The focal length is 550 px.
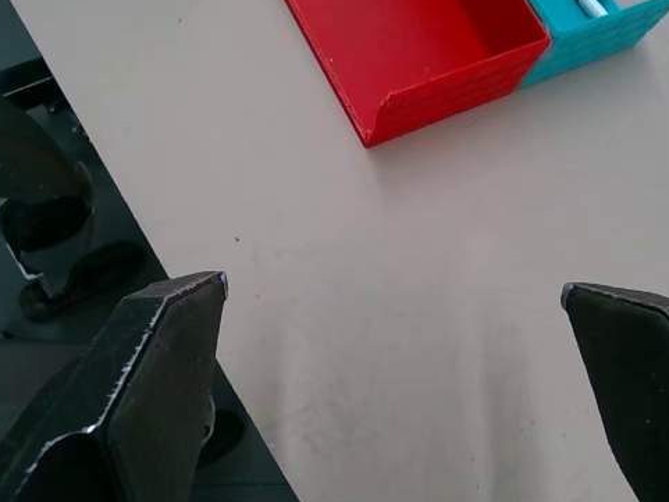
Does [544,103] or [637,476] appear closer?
[637,476]

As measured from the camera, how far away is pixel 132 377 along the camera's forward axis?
6.3 cm

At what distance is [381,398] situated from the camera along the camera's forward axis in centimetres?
18.0

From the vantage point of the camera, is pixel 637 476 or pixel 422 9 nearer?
pixel 637 476

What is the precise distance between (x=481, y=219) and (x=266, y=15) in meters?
0.12

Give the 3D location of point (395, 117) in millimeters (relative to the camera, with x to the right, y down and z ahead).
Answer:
(22, -47, 195)

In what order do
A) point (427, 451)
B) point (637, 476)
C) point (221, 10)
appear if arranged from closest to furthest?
point (637, 476) < point (427, 451) < point (221, 10)

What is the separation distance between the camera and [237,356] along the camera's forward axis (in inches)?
7.04

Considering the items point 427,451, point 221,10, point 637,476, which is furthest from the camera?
point 221,10

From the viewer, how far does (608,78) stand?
0.23m

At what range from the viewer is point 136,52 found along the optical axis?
20.9cm

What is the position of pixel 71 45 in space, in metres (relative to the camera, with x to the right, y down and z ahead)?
(-0.095, -0.075, 0.205)

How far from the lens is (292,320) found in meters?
0.18

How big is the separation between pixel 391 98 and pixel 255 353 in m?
0.10

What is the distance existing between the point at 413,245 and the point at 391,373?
46 mm

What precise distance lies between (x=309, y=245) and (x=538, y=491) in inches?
4.42

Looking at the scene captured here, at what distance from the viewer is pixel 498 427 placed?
18.2 centimetres

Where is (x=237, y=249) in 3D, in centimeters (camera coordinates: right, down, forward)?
(-3.3, 0.0, 18.9)

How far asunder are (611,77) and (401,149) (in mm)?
104

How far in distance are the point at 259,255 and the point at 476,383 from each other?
0.282 ft

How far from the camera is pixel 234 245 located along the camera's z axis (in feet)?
0.62

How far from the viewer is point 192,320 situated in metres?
0.08

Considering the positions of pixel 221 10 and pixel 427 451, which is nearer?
pixel 427 451
